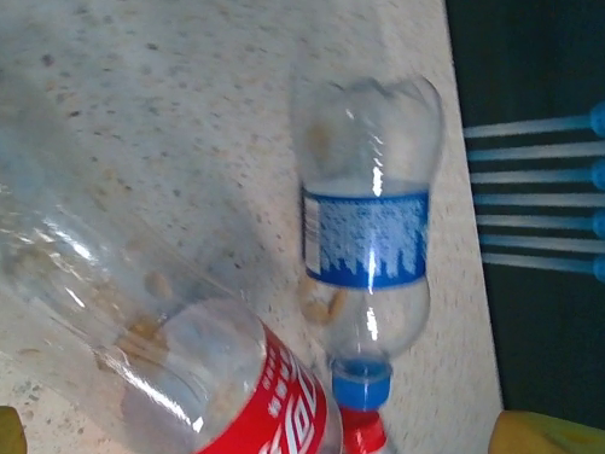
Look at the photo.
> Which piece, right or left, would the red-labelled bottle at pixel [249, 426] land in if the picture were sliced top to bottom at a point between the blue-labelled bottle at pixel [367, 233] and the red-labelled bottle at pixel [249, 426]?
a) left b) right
a) left
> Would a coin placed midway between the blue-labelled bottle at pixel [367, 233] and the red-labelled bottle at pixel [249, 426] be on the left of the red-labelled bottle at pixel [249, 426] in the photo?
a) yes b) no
b) no
